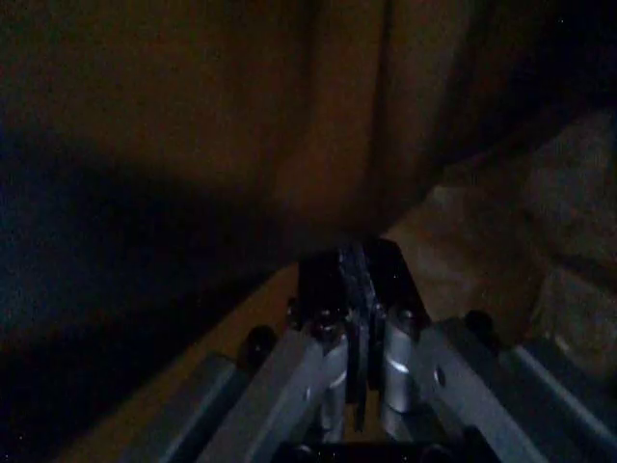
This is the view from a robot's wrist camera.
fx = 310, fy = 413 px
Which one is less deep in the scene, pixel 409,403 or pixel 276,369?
pixel 276,369
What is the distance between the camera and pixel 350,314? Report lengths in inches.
3.8
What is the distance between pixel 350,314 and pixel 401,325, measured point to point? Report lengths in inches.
0.6
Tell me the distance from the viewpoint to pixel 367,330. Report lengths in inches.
3.8
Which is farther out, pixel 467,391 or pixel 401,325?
pixel 401,325
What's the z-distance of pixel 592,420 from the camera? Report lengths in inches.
2.5
